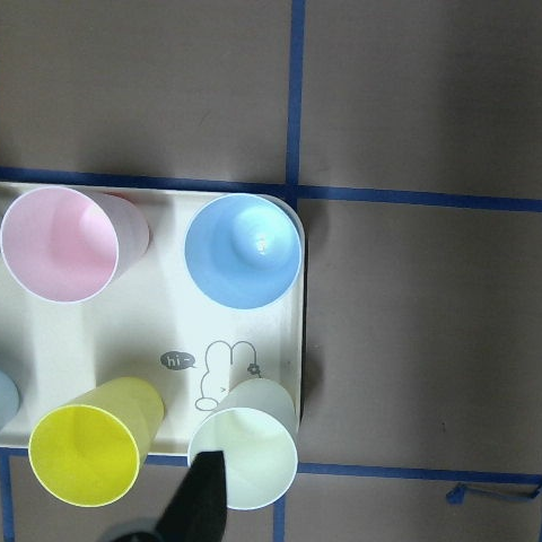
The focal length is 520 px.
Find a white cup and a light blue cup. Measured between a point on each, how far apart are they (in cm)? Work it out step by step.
White cup: at (252, 424), depth ≈ 44.7 cm
Light blue cup: at (242, 239), depth ≈ 41.8 cm
Offset in the image plane ≈ 15.5 cm
Depth offset = 44.7 − 41.8 = 2.9 cm
Distance = √(offset in the image plane² + depth offset²) = √(15.5² + 2.9²) = 15.8 cm
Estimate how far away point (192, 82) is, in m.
0.40
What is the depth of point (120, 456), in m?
0.41
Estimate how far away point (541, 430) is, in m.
0.45
